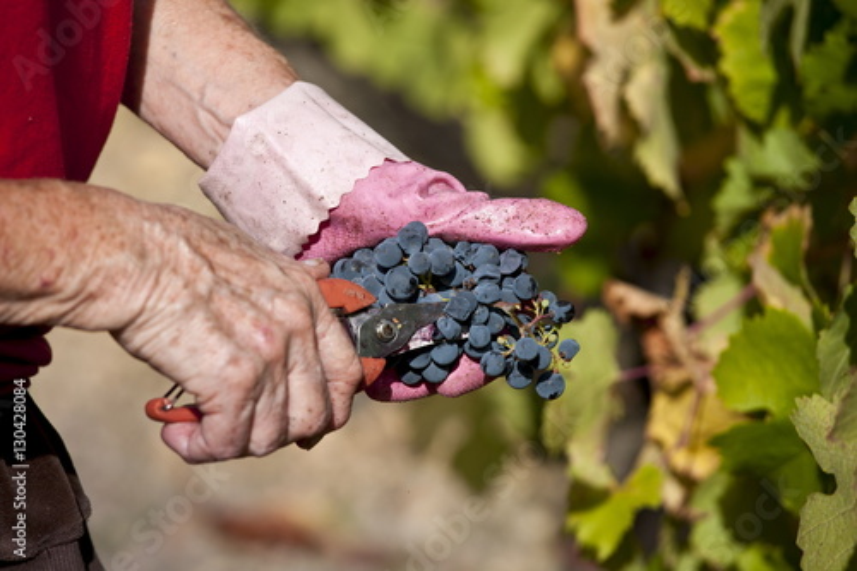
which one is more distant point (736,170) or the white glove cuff Point (736,170).
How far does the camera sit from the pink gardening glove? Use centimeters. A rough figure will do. Approx. 116 centimeters.
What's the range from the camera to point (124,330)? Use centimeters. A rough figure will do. Approx. 103 centimeters.
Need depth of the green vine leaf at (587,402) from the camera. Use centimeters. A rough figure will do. Approx. 152 centimeters.
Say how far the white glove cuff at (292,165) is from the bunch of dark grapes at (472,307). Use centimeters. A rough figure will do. Approx. 17 centimeters.
